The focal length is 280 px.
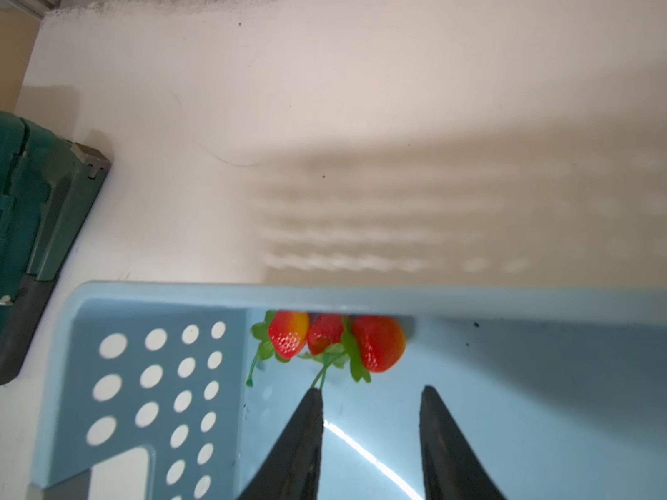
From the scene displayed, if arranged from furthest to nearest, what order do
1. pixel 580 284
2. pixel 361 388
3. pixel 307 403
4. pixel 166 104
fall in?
pixel 166 104
pixel 361 388
pixel 580 284
pixel 307 403

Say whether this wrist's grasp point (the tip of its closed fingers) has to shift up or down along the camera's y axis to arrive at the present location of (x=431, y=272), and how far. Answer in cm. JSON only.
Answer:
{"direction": "up", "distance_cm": 3.9}

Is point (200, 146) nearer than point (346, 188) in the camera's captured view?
No

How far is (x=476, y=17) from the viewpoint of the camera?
14.5cm

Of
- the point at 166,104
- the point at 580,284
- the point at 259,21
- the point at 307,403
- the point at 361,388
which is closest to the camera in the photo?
the point at 307,403

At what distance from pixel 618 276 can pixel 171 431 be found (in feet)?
0.690

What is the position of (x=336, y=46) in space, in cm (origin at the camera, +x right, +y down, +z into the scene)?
(0.3, -12.3, 18.2)

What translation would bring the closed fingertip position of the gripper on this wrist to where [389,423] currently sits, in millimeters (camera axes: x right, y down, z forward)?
(18, 29, 41)

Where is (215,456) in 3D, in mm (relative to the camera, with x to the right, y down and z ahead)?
(-64, 106, 162)

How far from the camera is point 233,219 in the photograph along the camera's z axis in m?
0.200

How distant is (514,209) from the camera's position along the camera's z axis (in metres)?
0.125

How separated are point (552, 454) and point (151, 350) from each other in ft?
0.578

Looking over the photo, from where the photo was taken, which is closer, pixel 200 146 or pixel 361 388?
pixel 361 388

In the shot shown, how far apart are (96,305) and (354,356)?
0.103 meters

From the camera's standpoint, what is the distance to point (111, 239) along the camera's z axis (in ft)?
0.845

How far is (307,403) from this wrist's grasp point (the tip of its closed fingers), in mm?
20

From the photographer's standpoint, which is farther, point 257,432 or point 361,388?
point 257,432

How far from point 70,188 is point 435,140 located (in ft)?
0.998

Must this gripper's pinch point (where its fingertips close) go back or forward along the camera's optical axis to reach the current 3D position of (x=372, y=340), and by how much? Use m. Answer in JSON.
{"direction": "forward", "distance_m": 0.032}

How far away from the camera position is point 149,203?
0.242 metres

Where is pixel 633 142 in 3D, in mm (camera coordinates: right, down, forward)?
(130, -43, 109)

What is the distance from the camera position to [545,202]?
120mm

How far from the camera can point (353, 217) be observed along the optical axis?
16.1cm

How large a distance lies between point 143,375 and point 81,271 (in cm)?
19.9

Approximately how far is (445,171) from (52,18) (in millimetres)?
506

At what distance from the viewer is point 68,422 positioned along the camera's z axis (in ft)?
0.362

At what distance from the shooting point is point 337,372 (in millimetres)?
150
